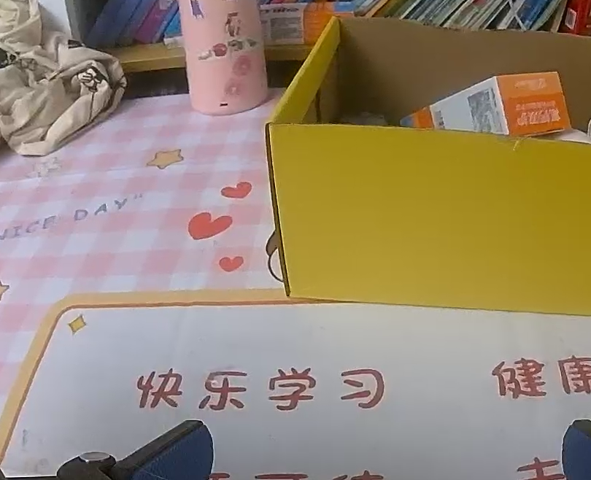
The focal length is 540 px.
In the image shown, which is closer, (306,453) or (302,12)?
(306,453)

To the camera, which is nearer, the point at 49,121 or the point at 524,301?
the point at 524,301

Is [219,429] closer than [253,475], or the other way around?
[253,475]

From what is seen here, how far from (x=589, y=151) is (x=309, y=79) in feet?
0.577

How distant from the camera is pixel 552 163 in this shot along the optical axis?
0.244 metres

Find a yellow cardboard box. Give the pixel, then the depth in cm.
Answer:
(491, 217), 27.2 cm

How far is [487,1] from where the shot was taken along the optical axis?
0.604m

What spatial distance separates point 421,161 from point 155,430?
7.68 inches

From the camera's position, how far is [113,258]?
39.1 centimetres

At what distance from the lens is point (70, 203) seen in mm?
462

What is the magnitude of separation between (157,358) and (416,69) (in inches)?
12.11

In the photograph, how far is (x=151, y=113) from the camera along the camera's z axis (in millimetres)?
595

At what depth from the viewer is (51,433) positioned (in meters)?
0.273

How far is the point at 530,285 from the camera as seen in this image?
0.295 metres

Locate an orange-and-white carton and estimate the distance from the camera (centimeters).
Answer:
[498, 104], 31.1 centimeters

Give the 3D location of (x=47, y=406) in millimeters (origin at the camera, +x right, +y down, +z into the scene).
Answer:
(-150, 93, 289)

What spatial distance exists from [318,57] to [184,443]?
0.990ft

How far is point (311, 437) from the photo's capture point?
26.0 cm

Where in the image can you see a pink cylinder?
[221, 28]

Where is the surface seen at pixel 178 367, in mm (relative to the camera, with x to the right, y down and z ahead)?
(-69, 72, 304)
